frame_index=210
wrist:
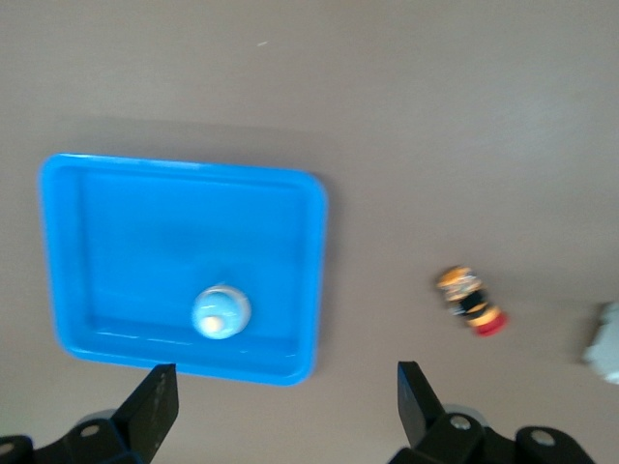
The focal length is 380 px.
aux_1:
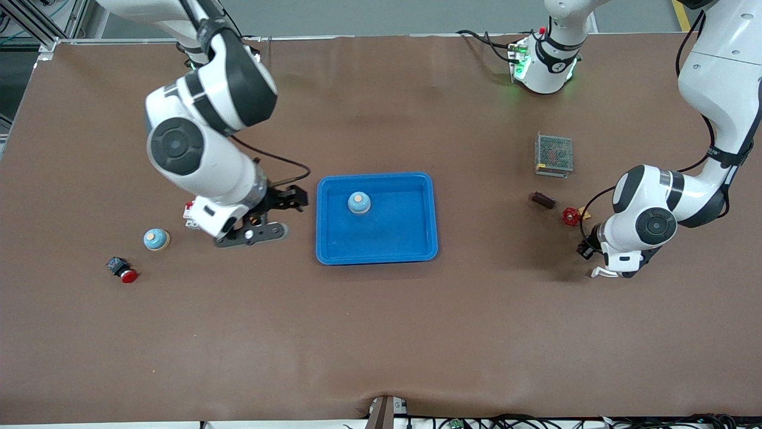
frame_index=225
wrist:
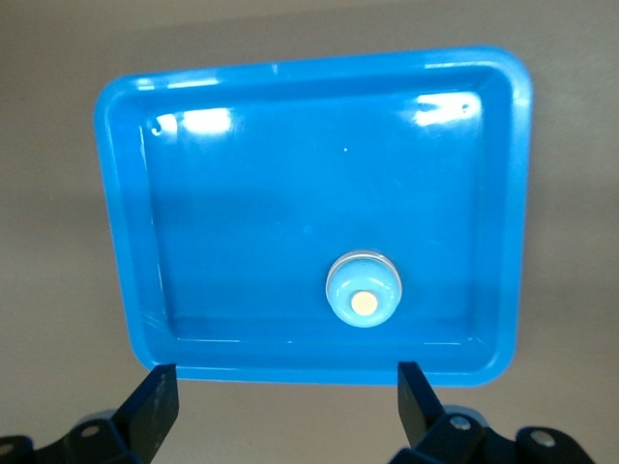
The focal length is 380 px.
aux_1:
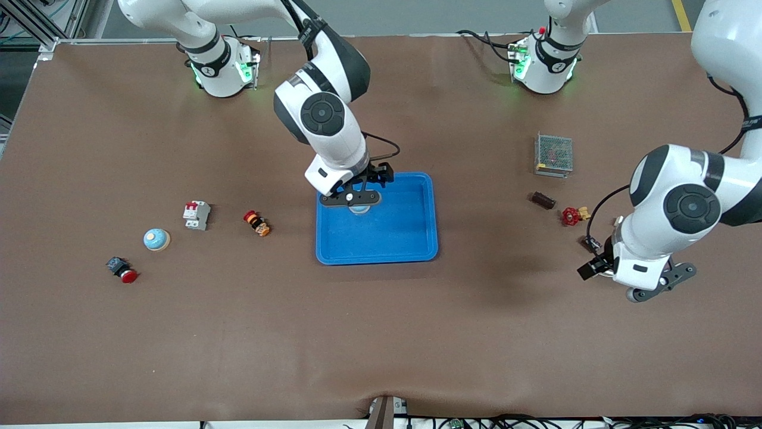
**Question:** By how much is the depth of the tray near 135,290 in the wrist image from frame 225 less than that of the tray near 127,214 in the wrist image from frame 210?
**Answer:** 12.6 centimetres

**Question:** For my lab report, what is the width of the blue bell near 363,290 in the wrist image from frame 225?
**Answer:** 6.2 centimetres

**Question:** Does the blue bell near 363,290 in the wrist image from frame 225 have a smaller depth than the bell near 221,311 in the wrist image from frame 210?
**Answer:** Yes

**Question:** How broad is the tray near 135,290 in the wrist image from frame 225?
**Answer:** 33.3 centimetres

